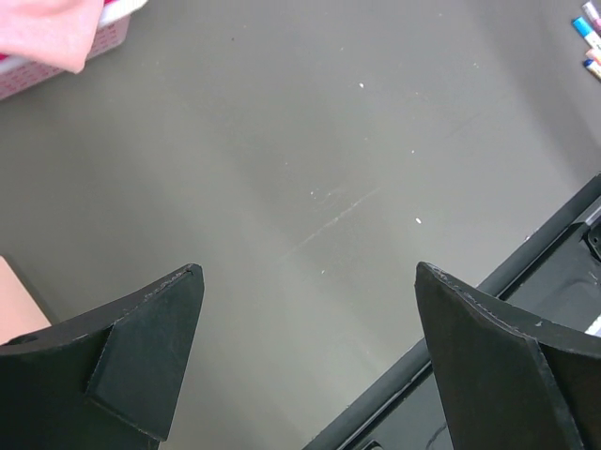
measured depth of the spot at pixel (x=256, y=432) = 39.4cm
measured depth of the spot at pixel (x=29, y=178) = 36.2cm
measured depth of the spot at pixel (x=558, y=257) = 51.9cm
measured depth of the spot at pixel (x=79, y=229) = 36.9cm
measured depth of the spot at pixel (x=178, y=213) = 39.5cm
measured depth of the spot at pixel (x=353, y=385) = 42.6cm
